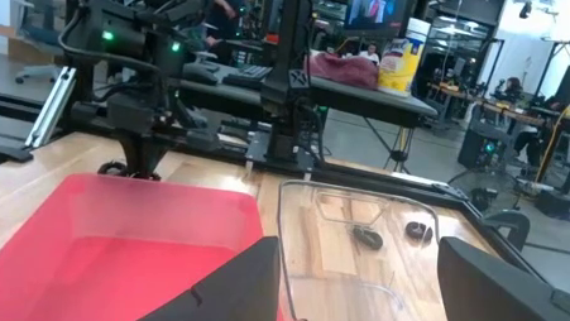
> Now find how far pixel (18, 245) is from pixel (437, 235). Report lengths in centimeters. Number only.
54.3
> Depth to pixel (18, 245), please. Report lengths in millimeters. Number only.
320
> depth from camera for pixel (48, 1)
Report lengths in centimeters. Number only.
421.7
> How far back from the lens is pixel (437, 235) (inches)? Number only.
24.8
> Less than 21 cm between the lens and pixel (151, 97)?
no
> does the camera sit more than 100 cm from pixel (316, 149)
no
